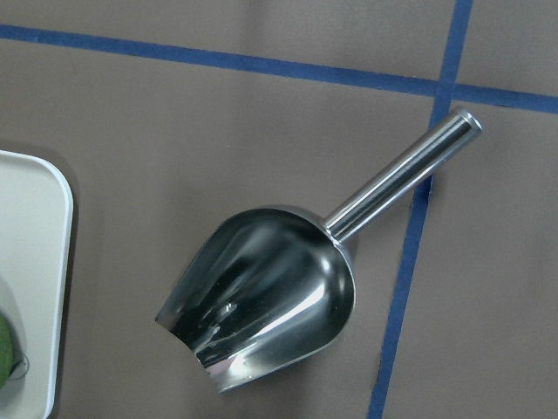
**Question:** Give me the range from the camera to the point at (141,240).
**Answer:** The camera is 11.7 in from the point at (141,240).

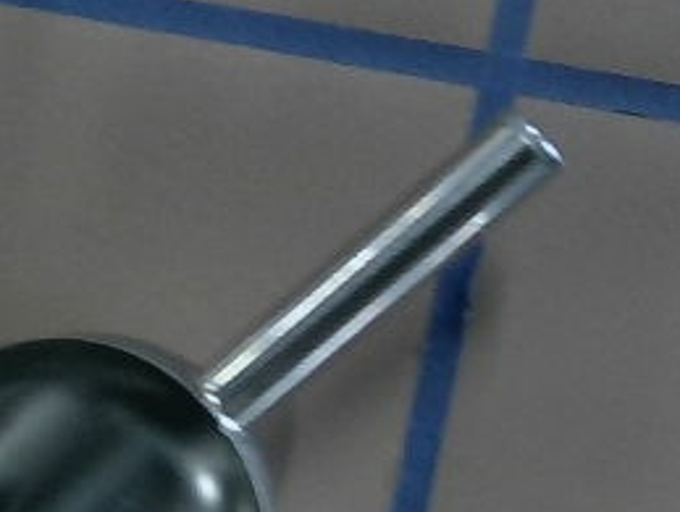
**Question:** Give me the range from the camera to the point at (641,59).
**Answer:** The camera is 12.4 in from the point at (641,59).

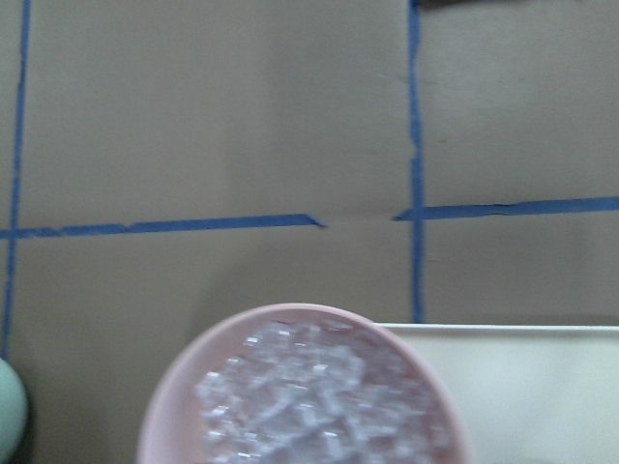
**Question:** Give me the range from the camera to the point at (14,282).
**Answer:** The camera is 17.7 in from the point at (14,282).

